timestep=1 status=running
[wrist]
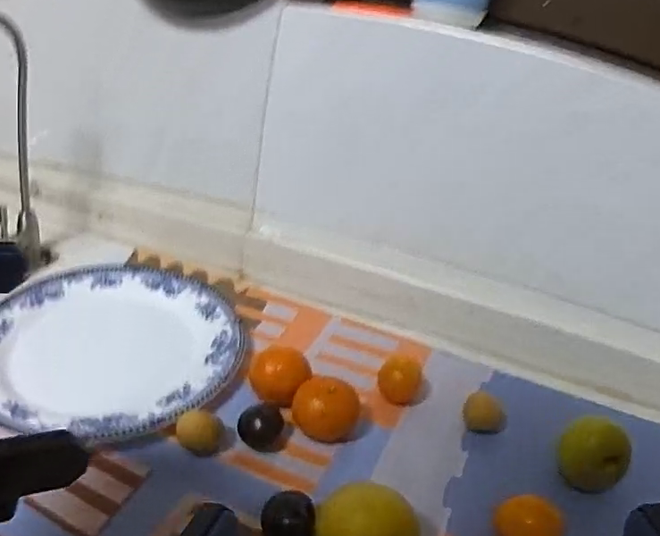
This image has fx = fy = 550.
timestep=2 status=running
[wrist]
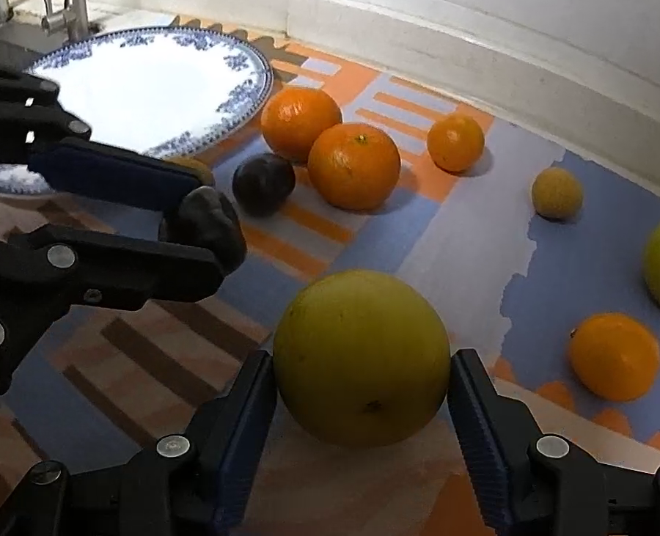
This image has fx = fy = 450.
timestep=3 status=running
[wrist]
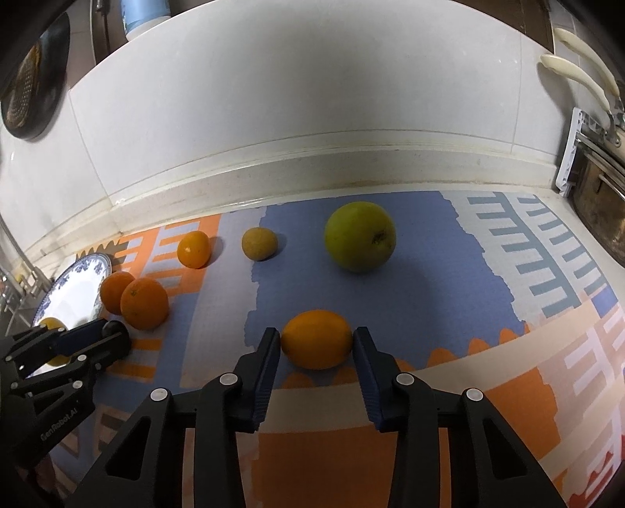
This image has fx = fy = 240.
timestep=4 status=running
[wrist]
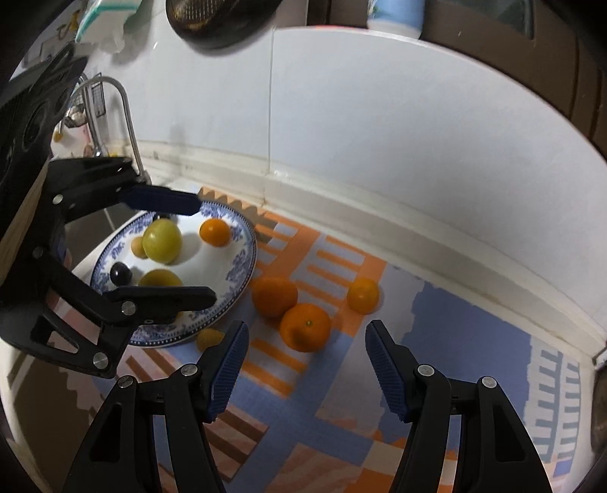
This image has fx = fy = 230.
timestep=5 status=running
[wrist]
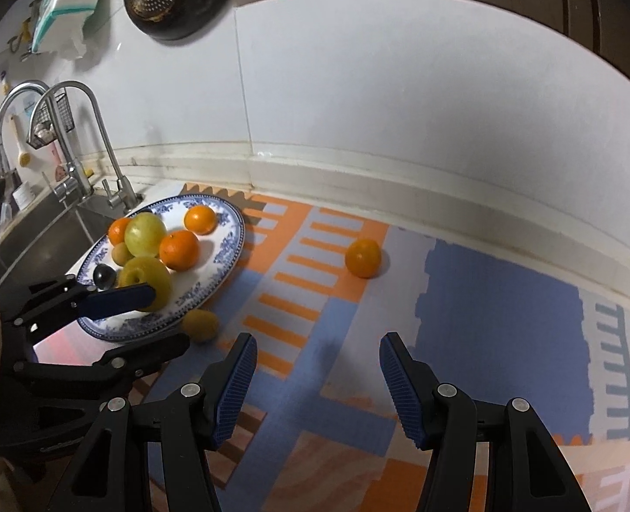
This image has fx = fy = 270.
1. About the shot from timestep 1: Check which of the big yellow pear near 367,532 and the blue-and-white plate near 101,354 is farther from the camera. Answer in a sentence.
Of the big yellow pear near 367,532 and the blue-and-white plate near 101,354, the more distant from the viewpoint is the blue-and-white plate.
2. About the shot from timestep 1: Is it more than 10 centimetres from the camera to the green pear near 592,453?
Yep
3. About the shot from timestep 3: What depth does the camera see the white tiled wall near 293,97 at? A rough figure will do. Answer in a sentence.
The depth of the white tiled wall near 293,97 is 20 centimetres.
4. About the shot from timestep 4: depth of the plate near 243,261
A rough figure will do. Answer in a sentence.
The plate near 243,261 appears at a camera distance of 24 centimetres.
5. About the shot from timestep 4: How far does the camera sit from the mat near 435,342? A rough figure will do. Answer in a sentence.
The z-distance from the camera to the mat near 435,342 is 20 centimetres.
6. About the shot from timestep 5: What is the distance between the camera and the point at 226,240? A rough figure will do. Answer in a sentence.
Measured from the camera, the point at 226,240 is 25 centimetres away.
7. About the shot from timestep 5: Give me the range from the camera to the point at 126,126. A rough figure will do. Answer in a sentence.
The point at 126,126 is at a depth of 39 centimetres.
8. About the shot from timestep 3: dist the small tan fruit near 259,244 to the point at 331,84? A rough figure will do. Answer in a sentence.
The vector from the small tan fruit near 259,244 to the point at 331,84 has a length of 17 centimetres.
